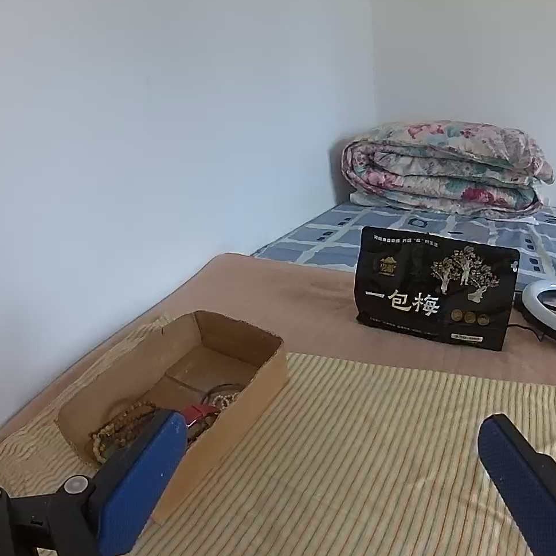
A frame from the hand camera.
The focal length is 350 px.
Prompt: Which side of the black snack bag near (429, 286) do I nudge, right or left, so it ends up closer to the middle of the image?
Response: right

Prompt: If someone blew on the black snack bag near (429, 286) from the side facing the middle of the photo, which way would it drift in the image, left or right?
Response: right

